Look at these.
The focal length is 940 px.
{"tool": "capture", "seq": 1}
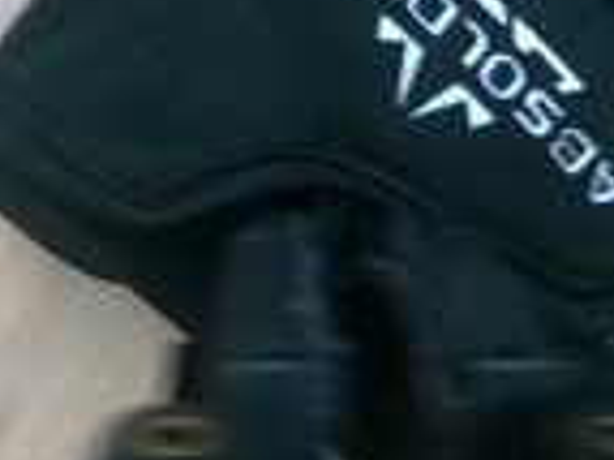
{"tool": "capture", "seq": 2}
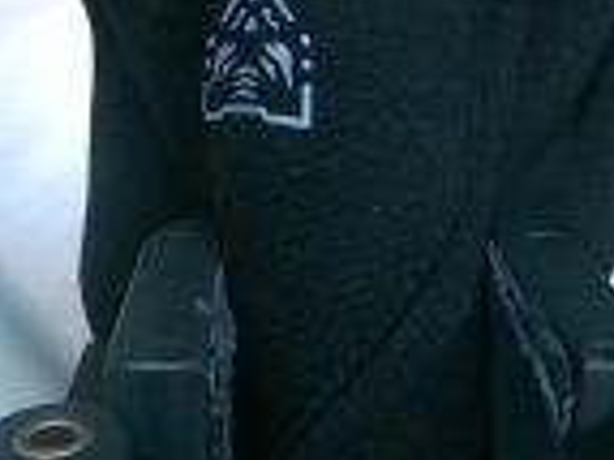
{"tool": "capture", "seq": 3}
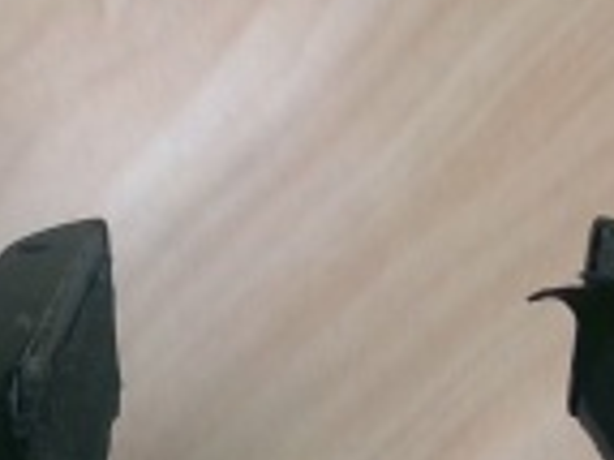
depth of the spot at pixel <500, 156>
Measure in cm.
Around 24.8 cm
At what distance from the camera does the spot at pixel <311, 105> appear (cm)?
Around 24.7 cm
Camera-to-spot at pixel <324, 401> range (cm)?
Around 21.1 cm
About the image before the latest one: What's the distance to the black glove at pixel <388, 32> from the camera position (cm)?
Around 9.2 cm
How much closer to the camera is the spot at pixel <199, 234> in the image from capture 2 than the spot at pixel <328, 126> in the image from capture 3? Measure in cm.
14.4 cm
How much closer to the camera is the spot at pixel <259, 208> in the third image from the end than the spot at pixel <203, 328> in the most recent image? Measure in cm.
11.7 cm
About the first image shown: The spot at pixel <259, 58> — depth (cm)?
Around 9.8 cm
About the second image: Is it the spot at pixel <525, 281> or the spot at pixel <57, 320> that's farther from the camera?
The spot at pixel <57, 320>
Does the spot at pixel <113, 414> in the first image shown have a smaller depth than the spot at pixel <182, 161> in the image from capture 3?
Yep
